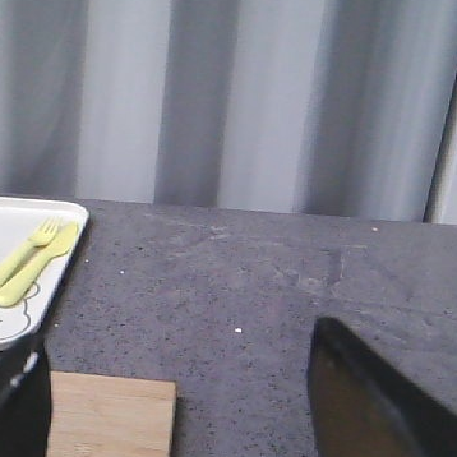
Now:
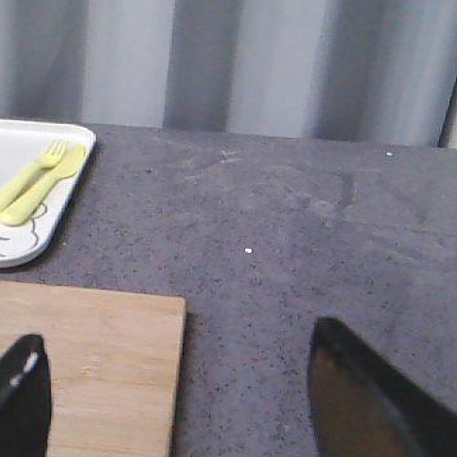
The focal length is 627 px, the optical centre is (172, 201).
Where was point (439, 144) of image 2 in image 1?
[424, 220]
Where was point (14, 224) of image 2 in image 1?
[7, 305]
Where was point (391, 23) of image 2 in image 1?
[372, 104]
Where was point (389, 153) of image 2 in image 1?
[376, 229]
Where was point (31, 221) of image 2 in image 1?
[23, 302]
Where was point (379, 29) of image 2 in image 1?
[361, 110]
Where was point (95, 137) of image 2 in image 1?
[88, 213]
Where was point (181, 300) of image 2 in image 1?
[172, 384]
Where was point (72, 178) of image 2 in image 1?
[64, 256]
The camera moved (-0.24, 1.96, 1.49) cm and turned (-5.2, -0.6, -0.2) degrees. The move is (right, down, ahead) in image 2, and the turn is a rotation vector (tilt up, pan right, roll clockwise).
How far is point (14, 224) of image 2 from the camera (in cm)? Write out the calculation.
Same point in image 1: (7, 305)
Lens distortion: small
Corrected for the turn = (7, 305) rotated by (5.2, 0.6, 0.2) degrees = (15, 246)
Parallax in y = 246 − 224 = 22 px
Pixels from centre = 246 − 201 = 45 px
Depth = (focal length × move down − pixels from centre × move ahead) / parallax = (627 × 1.96 − 45 × 1.49) / 22 = (1228.92 − 67.05) / 22 = 1161.87 / 22 = 52.8 cm
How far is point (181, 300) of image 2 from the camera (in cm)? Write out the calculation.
Same point in image 1: (172, 384)
Lens distortion: small
Corrected for the turn = (172, 384) rotated by (5.2, 0.6, 0.2) degrees = (178, 324)
Parallax in y = 324 − 300 = 24 px
Pixels from centre = 324 − 201 = 123 px
Depth = (focal length × move down − pixels from centre × move ahead) / parallax = (627 × 1.96 − 123 × 1.49) / 24 = (1228.92 − 183.27) / 24 = 1045.65 / 24 = 43.6 cm
